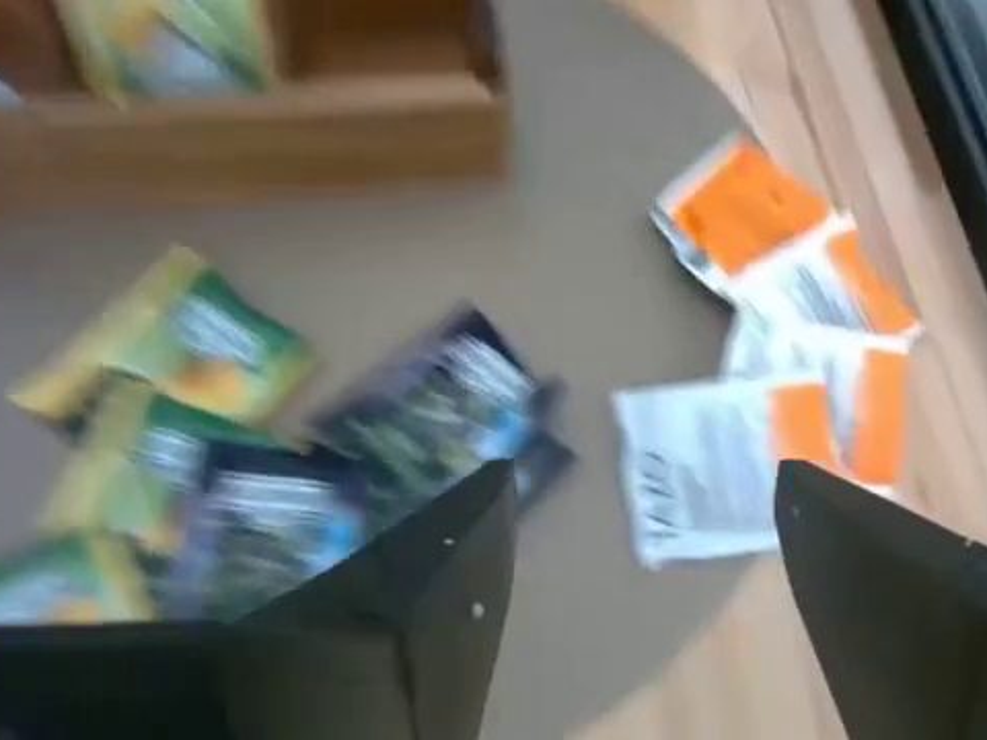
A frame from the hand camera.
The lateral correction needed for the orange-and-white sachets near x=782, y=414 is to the right.
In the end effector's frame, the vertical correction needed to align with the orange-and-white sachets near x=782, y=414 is 4.8 centimeters down.
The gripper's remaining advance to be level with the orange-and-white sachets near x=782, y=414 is 13.6 centimeters.
